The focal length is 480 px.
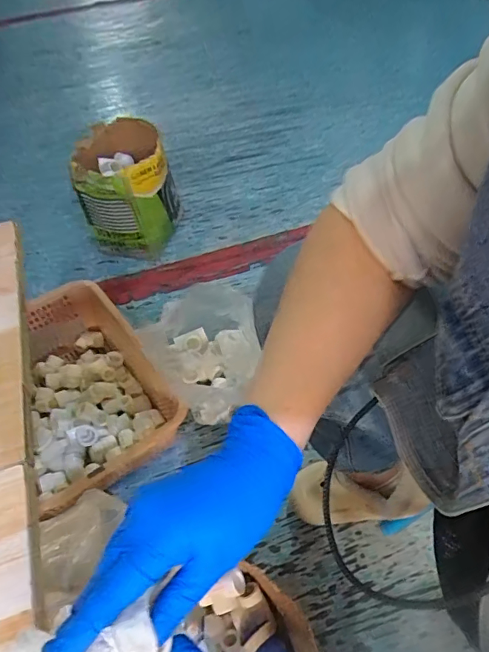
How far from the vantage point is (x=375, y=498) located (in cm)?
65.1

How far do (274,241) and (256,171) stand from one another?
0.339 m

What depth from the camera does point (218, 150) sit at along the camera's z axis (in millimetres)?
1591

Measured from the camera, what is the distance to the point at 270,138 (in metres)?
1.643

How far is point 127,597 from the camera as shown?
236 mm

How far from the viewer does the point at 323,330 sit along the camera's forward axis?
0.325 meters

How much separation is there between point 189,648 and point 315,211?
120.7 cm

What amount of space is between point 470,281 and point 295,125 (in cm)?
156.9

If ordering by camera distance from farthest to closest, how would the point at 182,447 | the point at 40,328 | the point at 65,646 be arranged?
the point at 40,328, the point at 182,447, the point at 65,646

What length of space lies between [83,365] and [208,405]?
31.4cm

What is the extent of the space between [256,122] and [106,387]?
46.47 inches

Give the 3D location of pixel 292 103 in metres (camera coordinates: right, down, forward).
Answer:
(0.178, -0.789, 1.810)

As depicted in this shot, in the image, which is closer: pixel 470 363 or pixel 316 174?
pixel 470 363

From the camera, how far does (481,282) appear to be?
0.233 m

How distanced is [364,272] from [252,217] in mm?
1045

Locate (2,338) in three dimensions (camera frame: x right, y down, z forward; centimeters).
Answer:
(-22.8, 1.4, 47.7)

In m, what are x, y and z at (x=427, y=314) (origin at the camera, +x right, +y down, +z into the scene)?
(0.167, -0.010, 0.431)

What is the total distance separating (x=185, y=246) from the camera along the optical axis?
1296 mm

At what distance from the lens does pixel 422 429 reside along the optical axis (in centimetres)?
36.2

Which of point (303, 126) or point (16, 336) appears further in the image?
point (303, 126)

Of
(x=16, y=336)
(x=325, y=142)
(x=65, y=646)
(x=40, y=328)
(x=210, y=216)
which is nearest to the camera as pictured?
(x=65, y=646)

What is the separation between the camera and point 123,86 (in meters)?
2.071

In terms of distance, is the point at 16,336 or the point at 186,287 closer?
the point at 16,336
